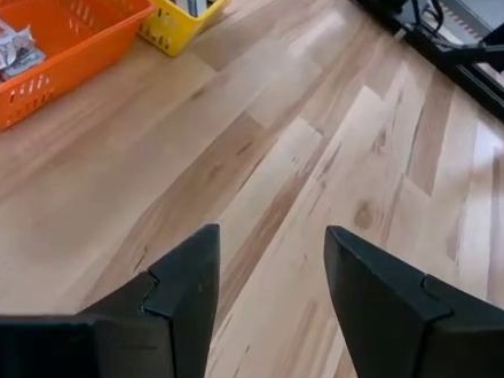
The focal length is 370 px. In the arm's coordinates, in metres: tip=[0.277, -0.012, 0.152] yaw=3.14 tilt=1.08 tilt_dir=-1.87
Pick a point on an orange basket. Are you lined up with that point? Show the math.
Orange basket: at (83, 9)
Going straight down, the gripper lands at: (132, 352)
Gap right in the image ≈ -0.095 m
Gap up in the image ≈ 0.255 m
Image right, in the arm's axes = (cos(yaw), sin(yaw)) = (cos(3.14), sin(3.14)) = (-1.000, 0.002)
Image up, in the arm's axes = (-sin(yaw), cos(yaw)) = (-0.002, -1.000)
Move = gap right × image right + gap up × image up = -0.095 × (-1.000, 0.002) + 0.255 × (-0.002, -1.000) = (0.094, -0.255) m
Target = tip + move = (0.277, -0.012) + (0.094, -0.255) = (0.371, -0.267) m
Distance to move = √(0.094² + (-0.255)²) = 0.272 m
Lined up (within 0.02 m)? 0.272 ≥ 0.02, so no
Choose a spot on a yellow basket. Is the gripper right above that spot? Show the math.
Yellow basket: at (170, 29)
Going straight down, the gripper lands at: (132, 352)
Gap right in the image ≈ -0.024 m, ignoring height (the point only appears right of the landing spot because of the viewpoint)
Gap up in the image ≈ 0.247 m
Image right, in the arm's axes = (cos(yaw), sin(yaw)) = (cos(3.14), sin(3.14)) = (-1.000, 0.002)
Image up, in the arm's axes = (-sin(yaw), cos(yaw)) = (-0.002, -1.000)
Move = gap right × image right + gap up × image up = -0.024 × (-1.000, 0.002) + 0.247 × (-0.002, -1.000) = (0.024, -0.247) m
Target = tip + move = (0.277, -0.012) + (0.024, -0.247) = (0.301, -0.259) m
Distance to move = √(0.024² + (-0.247)²) = 0.248 m
Lined up (within 0.02 m)? 0.248 ≥ 0.02, so no
